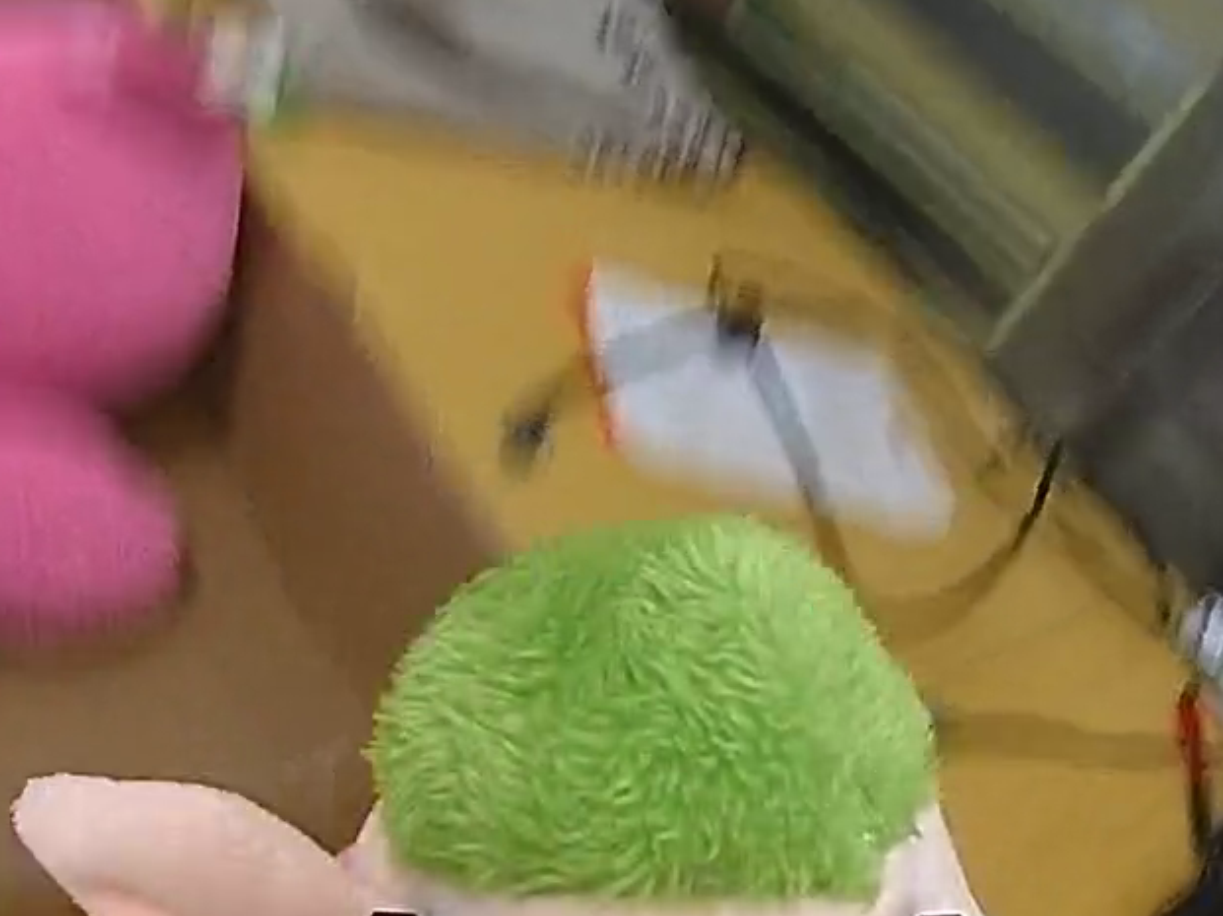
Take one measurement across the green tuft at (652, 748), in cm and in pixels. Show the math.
Physical size ≈ 3.6 cm
Edge pixels: (652, 524), (652, 903)
Apparent size = 903 − 524 = 379 px
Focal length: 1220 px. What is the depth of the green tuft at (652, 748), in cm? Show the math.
Depth = focal length × physical size / apparent size = 1220 × 3.6 / 379 = 11.6 cm
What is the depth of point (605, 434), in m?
0.478
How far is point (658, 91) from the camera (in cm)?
68.6
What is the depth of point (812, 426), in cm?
56.7
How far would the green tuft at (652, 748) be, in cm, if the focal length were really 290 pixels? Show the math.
Depth = focal length × physical size / apparent size = 290 × 3.6 / 379 = 2.8 cm
